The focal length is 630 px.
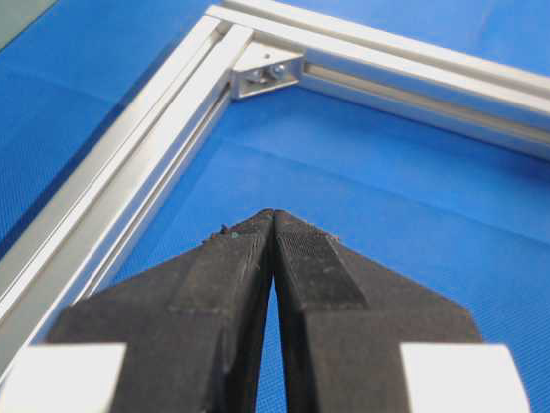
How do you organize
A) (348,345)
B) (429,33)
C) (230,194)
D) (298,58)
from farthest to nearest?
(429,33)
(298,58)
(230,194)
(348,345)

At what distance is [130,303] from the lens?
78 millimetres

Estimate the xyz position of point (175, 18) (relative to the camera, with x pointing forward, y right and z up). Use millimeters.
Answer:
(375, -59, 112)

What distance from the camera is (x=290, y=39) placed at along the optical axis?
0.330m

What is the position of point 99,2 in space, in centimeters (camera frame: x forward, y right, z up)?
(38.0, -10.6, 12.4)

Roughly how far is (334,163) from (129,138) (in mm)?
99

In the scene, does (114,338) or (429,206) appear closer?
(114,338)

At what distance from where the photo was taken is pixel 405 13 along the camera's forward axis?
1.304ft

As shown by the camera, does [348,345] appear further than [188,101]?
No

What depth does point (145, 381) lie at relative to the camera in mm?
64

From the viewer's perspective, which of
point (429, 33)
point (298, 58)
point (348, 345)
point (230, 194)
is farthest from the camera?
point (429, 33)

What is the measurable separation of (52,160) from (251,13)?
0.136 metres

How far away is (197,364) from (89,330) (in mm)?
14

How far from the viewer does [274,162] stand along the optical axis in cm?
30.7

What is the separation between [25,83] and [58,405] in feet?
0.985

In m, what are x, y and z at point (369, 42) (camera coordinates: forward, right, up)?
(0.335, 0.050, 0.087)

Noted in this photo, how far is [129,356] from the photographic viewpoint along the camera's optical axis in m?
0.067

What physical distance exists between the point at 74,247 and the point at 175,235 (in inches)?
1.94

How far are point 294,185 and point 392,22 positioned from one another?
0.498ft

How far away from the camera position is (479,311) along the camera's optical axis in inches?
10.31

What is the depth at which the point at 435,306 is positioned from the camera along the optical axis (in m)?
0.076

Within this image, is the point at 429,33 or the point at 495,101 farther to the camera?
the point at 429,33

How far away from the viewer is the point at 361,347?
0.068 meters
